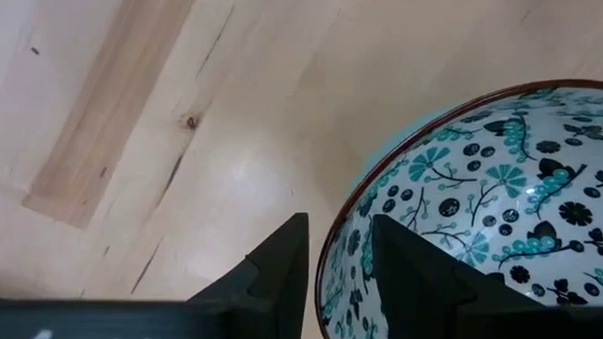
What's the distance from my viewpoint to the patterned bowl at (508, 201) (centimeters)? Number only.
14.1
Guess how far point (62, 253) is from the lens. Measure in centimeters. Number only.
15.5
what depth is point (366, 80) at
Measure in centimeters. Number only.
13.2
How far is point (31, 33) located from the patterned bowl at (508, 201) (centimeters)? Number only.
18.7
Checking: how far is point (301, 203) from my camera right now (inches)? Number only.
5.9
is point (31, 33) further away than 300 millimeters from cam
no
